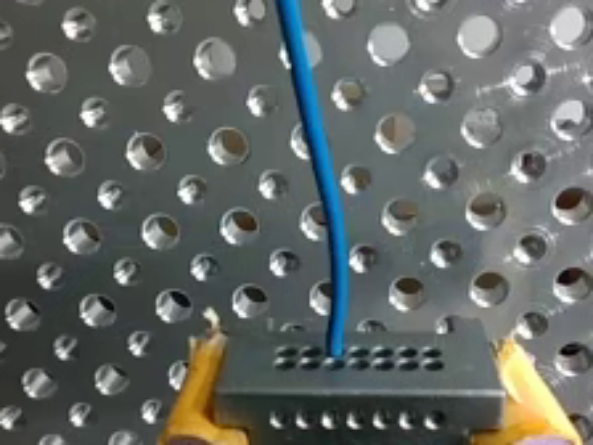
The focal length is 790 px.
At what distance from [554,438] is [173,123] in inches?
4.64

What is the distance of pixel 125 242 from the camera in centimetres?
20.3

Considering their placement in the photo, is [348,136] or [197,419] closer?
[197,419]

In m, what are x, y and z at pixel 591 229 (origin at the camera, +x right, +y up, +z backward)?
(0.070, -0.002, -0.185)

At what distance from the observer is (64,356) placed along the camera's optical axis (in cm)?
21.6

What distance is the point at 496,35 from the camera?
17.6 centimetres

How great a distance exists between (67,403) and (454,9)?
14.3cm

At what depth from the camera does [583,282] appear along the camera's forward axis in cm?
19.2

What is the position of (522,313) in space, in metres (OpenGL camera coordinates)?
(0.056, -0.023, -0.194)

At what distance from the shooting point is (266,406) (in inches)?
4.48

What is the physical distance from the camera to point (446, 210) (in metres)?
0.189

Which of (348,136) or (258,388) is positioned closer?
(258,388)

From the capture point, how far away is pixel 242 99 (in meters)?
0.188

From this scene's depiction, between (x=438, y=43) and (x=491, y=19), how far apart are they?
12 mm

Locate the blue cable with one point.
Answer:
(313, 141)

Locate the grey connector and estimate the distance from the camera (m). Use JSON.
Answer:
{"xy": [358, 380], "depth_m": 0.113}

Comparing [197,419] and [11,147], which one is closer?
[197,419]

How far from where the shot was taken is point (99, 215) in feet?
0.662

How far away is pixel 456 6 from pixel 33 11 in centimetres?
9.6
